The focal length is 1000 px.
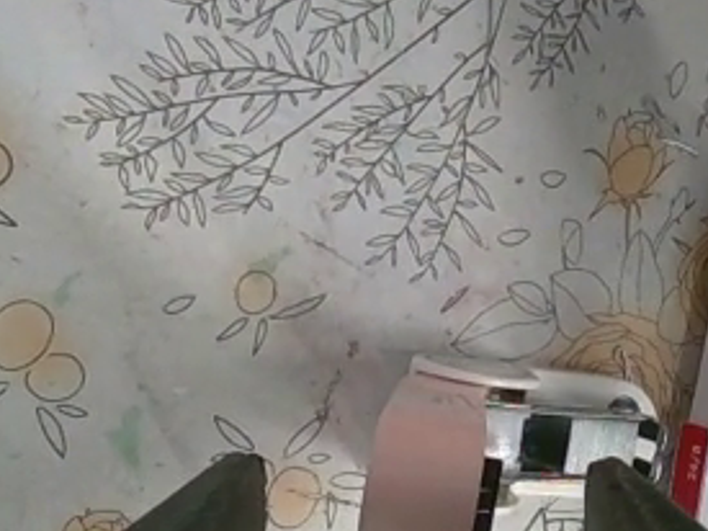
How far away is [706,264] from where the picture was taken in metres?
0.23

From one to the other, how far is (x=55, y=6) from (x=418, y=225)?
7.8 centimetres

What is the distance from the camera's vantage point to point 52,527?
184mm

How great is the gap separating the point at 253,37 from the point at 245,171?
0.96 inches

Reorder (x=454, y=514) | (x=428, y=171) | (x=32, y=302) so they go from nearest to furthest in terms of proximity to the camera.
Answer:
1. (x=454, y=514)
2. (x=32, y=302)
3. (x=428, y=171)

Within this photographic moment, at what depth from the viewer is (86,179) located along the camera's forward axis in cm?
18.1

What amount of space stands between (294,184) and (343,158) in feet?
0.04

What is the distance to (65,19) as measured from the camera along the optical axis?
17.9 centimetres

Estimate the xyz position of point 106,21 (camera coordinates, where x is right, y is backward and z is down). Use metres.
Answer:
(-0.042, -0.181, -0.042)

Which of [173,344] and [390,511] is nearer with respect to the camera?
[390,511]

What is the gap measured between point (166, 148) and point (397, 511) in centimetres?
8.5

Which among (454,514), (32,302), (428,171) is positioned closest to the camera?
(454,514)

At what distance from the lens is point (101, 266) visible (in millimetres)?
184

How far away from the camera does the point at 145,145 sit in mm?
185

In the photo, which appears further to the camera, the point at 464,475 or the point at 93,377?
the point at 93,377

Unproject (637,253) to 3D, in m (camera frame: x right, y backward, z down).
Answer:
(0.065, -0.225, -0.003)

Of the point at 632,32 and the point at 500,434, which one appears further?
the point at 632,32

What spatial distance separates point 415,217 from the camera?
0.20 m

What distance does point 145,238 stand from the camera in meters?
0.19

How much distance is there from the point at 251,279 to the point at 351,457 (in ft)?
0.14

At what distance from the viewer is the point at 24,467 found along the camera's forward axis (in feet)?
0.59

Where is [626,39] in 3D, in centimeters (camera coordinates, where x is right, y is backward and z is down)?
(6.0, -22.0, -4.9)
